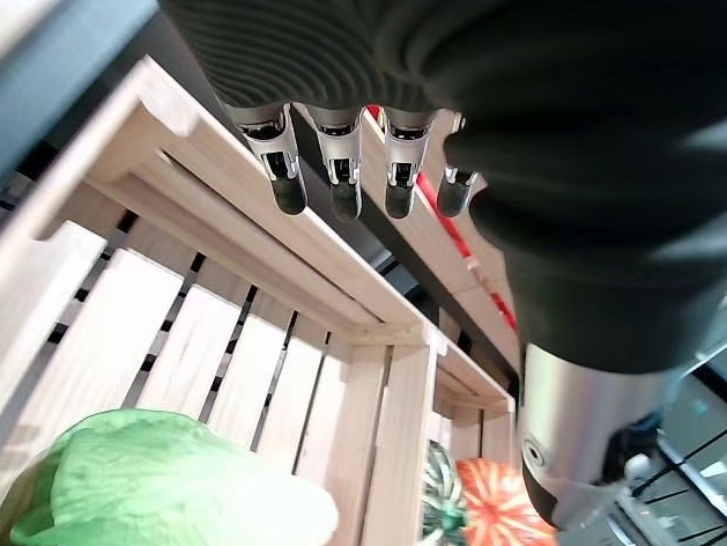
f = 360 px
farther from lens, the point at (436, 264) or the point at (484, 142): point at (436, 264)
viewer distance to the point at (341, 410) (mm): 537
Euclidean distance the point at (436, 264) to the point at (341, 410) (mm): 259
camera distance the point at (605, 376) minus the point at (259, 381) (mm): -383
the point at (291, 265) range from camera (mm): 452
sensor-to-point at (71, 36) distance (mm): 195
